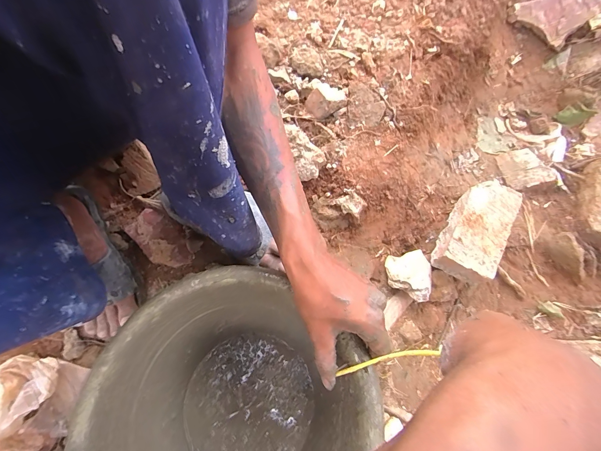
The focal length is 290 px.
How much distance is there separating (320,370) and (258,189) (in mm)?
202

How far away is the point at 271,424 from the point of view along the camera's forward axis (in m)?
0.426

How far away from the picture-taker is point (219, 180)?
0.260 metres

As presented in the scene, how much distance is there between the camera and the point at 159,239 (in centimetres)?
51.8

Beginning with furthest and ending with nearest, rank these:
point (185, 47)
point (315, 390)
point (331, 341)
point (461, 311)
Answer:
point (461, 311) → point (315, 390) → point (331, 341) → point (185, 47)

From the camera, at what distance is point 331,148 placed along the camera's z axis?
1.646ft

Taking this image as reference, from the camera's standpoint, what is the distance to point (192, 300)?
13.37 inches

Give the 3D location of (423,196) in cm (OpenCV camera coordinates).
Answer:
(22.4, -5.3, 53.8)

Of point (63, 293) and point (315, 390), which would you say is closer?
point (63, 293)

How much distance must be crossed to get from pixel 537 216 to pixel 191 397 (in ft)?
2.125

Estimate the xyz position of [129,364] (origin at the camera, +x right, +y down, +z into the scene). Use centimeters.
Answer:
(-18.5, 14.9, 31.6)

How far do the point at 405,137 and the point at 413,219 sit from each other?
15.1 centimetres

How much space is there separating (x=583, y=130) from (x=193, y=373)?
0.831 metres

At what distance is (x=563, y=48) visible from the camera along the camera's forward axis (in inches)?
24.14

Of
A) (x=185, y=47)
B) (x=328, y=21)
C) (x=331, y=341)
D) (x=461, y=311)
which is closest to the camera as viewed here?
(x=185, y=47)

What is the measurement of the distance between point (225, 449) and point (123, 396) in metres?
0.176

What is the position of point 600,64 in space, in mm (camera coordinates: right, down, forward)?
(590, -316, 577)

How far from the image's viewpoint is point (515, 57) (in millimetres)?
657

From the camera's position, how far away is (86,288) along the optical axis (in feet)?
1.186

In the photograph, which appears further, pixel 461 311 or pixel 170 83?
pixel 461 311

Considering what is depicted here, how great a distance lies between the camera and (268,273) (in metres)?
0.346

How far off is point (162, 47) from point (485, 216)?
485 millimetres
